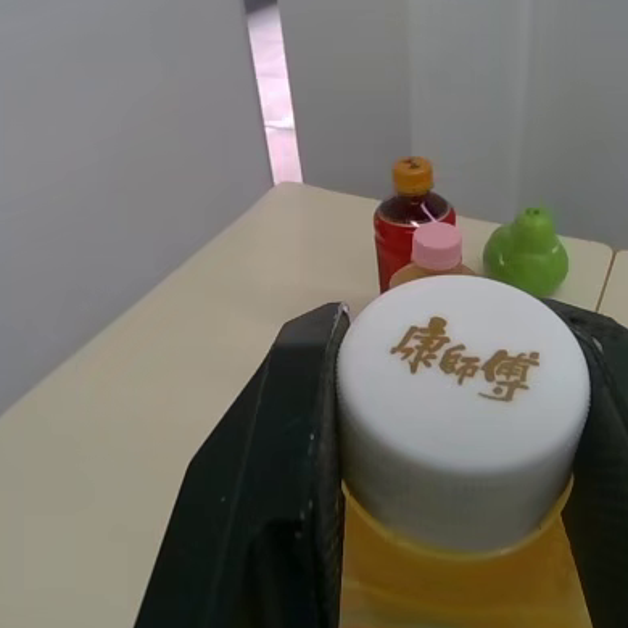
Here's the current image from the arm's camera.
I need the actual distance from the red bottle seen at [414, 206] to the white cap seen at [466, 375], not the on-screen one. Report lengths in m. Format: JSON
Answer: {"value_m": 0.388}
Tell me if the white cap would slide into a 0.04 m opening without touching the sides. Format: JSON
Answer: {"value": true}
